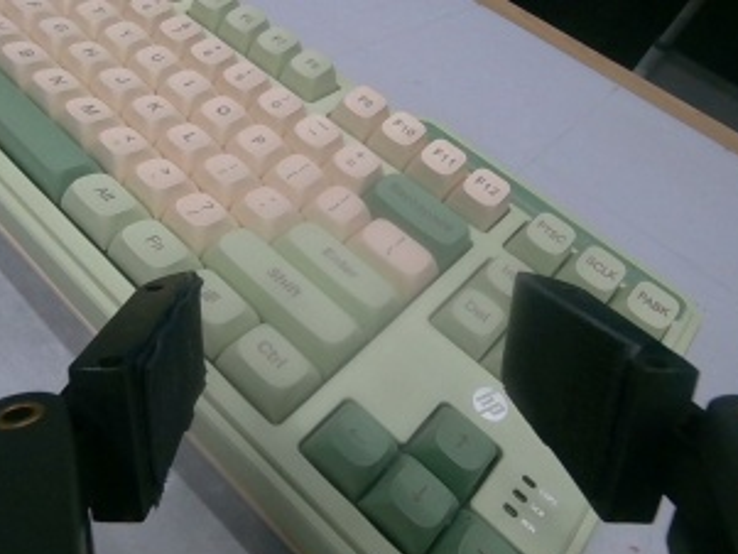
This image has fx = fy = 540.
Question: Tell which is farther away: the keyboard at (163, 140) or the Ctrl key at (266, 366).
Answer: keyboard

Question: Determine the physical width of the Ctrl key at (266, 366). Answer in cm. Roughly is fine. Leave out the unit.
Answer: 2

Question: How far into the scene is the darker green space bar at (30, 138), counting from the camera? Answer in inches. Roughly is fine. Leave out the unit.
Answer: 6

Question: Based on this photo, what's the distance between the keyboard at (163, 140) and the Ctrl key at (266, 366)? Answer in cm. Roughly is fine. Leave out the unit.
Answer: 9

